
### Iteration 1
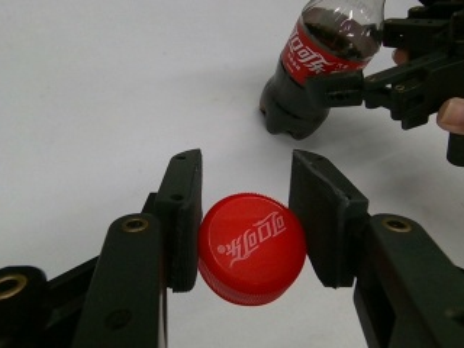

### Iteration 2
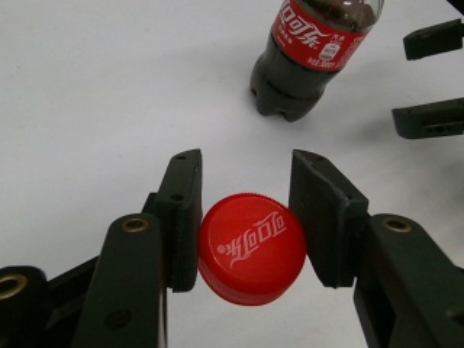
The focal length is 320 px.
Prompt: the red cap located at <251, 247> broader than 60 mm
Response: No.

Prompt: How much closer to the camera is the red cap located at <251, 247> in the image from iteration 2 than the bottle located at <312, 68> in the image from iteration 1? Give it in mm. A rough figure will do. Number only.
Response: 140

